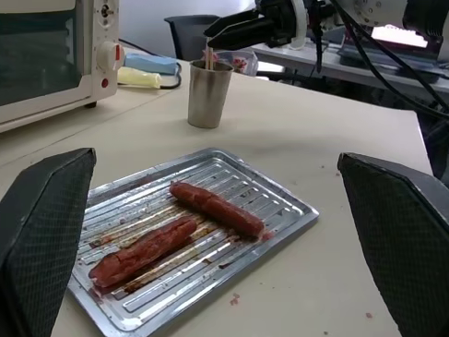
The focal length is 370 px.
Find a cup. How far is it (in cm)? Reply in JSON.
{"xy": [207, 86], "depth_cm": 49.7}
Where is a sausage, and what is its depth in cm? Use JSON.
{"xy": [117, 266], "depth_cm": 23.6}
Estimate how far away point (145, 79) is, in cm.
65.6
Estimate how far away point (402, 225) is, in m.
0.072
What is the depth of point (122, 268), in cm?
23.7
